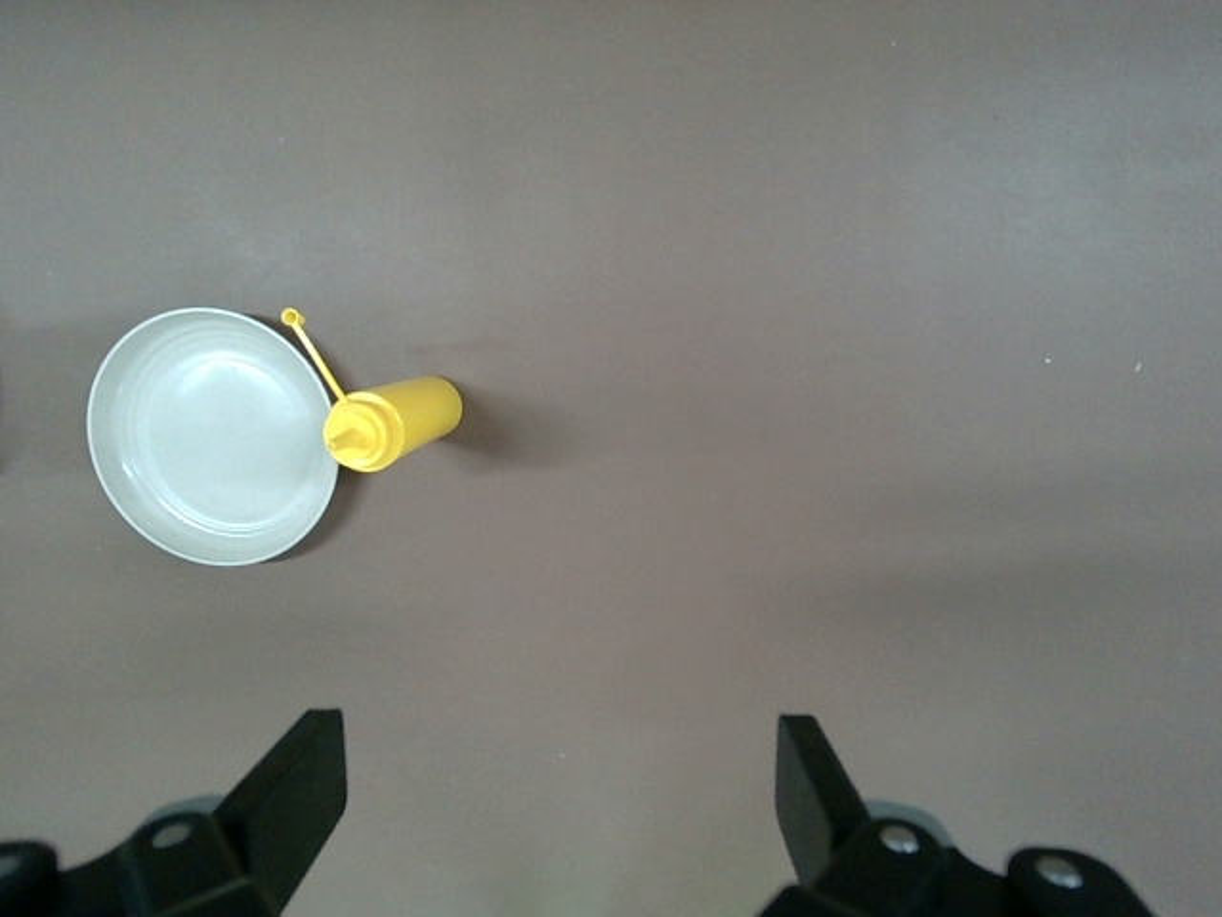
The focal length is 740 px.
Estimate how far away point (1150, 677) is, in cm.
57.8
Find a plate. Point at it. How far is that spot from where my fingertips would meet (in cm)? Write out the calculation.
Where the fingertips would meet: at (567, 731), depth ≈ 16.4 cm
Plate: at (210, 457), depth ≈ 58.3 cm
Ahead = object depth − fingertip depth = 58.3 − 16.4 = 41.9 cm
Right of the fingertips ≈ -31.1 cm
Down from the fingertips ≈ -6.3 cm
Straight-line distance = √(ahead² + right² + down²) = √(41.9² + (-31.1)² + (-6.3)²) = 52.6 cm
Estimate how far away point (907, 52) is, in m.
0.508
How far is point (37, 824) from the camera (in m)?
0.660
